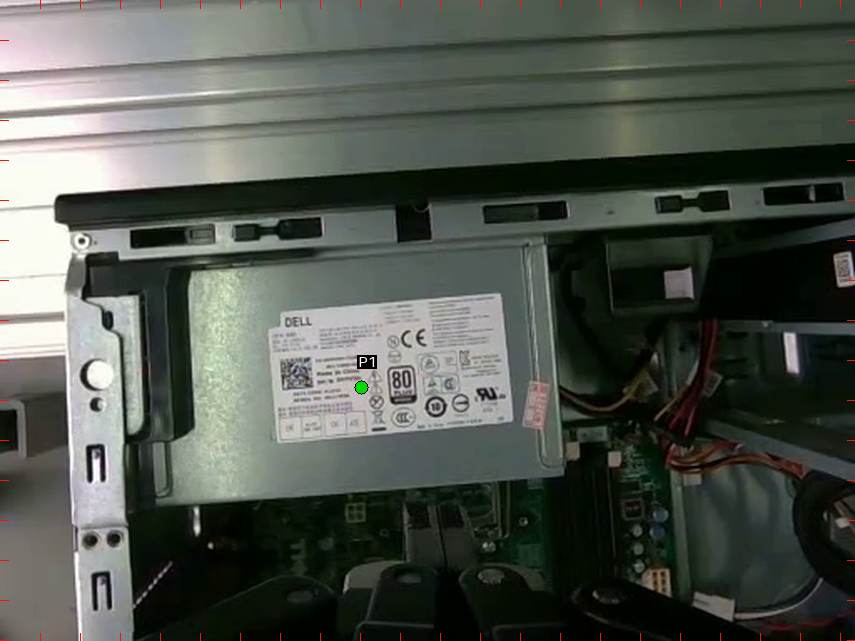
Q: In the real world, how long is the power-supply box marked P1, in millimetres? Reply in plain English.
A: Roughly 117 millimetres at its longest.
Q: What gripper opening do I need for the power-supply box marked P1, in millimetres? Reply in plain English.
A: Best guess: 76 millimetres.
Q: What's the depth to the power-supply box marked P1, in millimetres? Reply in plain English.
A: About 216 millimetres.
